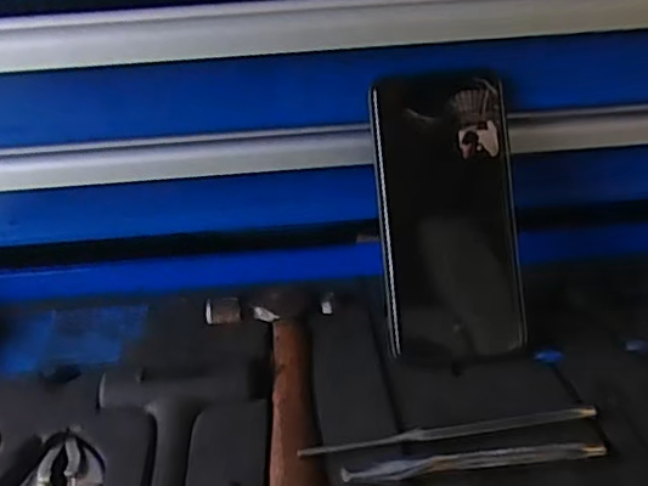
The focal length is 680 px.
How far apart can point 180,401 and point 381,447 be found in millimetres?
115

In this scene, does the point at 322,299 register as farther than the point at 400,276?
Yes

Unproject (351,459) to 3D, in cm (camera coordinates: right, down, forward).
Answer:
(1.4, 10.6, 33.3)

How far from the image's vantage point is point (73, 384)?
40.3cm

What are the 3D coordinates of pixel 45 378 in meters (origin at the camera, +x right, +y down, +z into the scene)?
(-0.170, 0.083, 0.410)

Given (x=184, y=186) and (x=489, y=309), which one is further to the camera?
(x=184, y=186)

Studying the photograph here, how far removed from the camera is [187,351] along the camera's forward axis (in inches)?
16.36

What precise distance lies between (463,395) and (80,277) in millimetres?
296

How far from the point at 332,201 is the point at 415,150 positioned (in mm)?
73

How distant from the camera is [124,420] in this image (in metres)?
0.369

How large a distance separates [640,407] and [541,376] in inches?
2.04

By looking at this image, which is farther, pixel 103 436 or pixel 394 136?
pixel 394 136

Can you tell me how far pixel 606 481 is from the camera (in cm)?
31.8

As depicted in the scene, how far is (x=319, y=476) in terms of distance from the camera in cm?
32.4

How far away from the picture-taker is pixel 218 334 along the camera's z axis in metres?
0.434

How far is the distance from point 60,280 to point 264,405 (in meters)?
0.215

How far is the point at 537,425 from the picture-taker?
343mm

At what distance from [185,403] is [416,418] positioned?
0.414 feet

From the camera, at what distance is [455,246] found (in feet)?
1.321

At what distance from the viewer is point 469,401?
36.6 centimetres

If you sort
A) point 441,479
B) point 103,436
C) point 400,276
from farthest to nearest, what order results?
1. point 400,276
2. point 103,436
3. point 441,479

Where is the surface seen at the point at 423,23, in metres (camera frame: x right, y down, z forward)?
(0.065, -0.143, 0.448)

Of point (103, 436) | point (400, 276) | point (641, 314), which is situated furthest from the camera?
point (641, 314)
